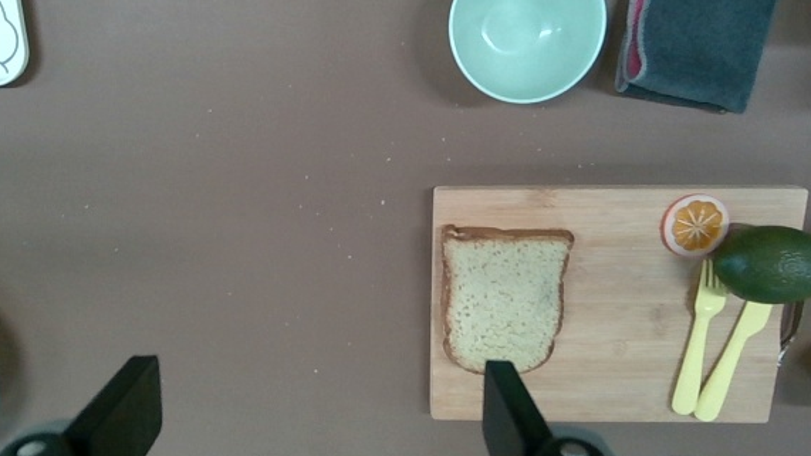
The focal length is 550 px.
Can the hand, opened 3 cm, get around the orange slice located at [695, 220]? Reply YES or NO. NO
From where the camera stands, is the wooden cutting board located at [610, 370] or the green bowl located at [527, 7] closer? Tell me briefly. Looks like the green bowl.
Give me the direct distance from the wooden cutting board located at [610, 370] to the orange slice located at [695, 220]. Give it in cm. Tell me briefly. My estimate is 16.3 cm.
